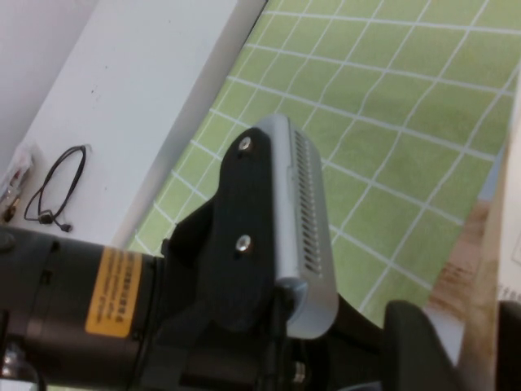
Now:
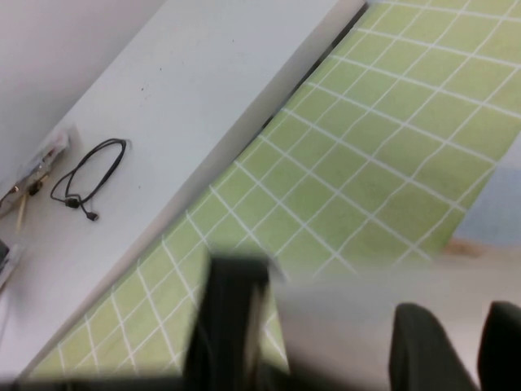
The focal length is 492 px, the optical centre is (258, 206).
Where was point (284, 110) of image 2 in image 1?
[229, 78]
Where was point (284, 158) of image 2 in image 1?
[236, 125]
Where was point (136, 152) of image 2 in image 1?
[96, 155]
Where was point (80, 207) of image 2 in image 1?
[54, 222]
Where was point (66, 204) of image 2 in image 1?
[40, 221]
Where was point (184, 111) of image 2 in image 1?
[135, 103]
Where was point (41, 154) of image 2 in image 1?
[7, 178]
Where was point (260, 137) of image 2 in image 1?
[210, 110]
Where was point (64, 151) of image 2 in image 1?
[29, 171]
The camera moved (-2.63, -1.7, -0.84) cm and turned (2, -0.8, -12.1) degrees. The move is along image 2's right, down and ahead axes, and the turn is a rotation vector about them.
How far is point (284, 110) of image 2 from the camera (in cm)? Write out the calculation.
In image 1: (229, 78)
Lens distortion: small
Without the rotation = (229, 78) rotated by (-2, 0.8, 12.1) degrees = (261, 94)
Disparity in x = 261 - 284 = -23 px
Pixels from centre = 261 - 258 = 3 px
Depth = (focal length * move right - pixels from centre * move ahead) / disparity = (492 * (-2.63) - 3 * (-0.84)) / (-23) = (-1293.96 - (-2.52)) / (-23) = -1291.44 / (-23) = 56.1 cm
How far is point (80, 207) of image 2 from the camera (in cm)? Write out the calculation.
In image 1: (54, 222)
Lens distortion: small
Without the rotation = (54, 222) rotated by (-2, 0.8, 12.1) degrees = (61, 197)
Disparity in x = 61 - 80 = -19 px
Pixels from centre = 61 - 258 = -197 px
Depth = (focal length * move right - pixels from centre * move ahead) / disparity = (492 * (-2.63) - (-197) * (-0.84)) / (-19) = (-1293.96 - 165.48) / (-19) = -1459.44 / (-19) = 76.8 cm
